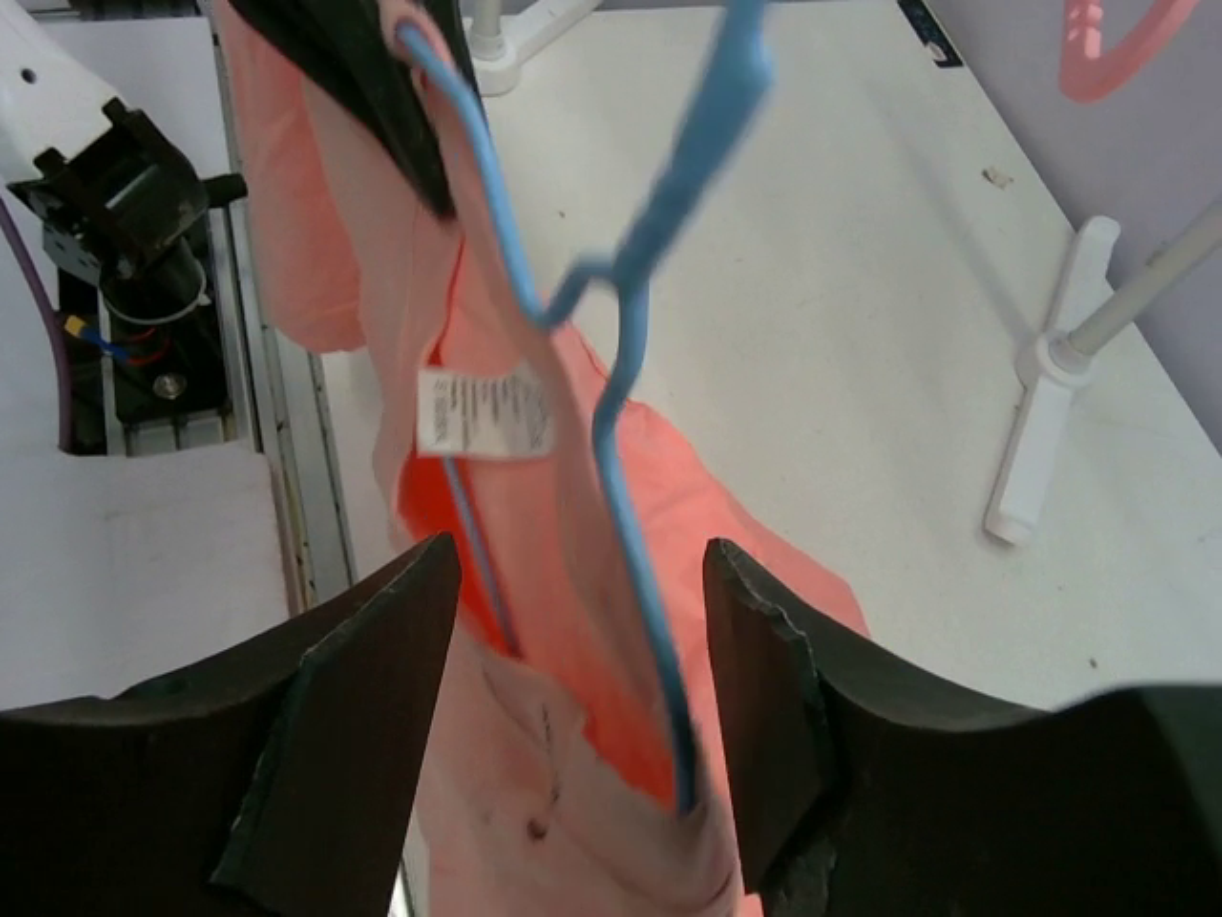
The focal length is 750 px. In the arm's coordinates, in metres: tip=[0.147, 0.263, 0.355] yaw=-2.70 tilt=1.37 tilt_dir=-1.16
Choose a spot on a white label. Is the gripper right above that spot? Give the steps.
White label: pixel (468, 415)
Going straight down, the gripper lands at: (573, 571)
Offset right in the image ≈ -0.027 m
Offset up in the image ≈ 0.046 m
Image right, in the arm's axes = (cos(yaw), sin(yaw)) = (cos(-2.70), sin(-2.70)) = (-0.904, -0.427)
Image up, in the arm's axes = (-sin(yaw), cos(yaw)) = (0.427, -0.904)
Move = offset right * image right + offset up * image up = -0.027 * (-0.904, -0.427) + 0.046 * (0.427, -0.904) = (0.044, -0.030) m
Goal = tip + move = (0.147, 0.263) + (0.044, -0.030) = (0.191, 0.233) m
Length of the move = sqrt(0.044^2 + (-0.030)^2) = 0.053 m
Lined up (within 0.02 m)? 0.053 >= 0.02, so no
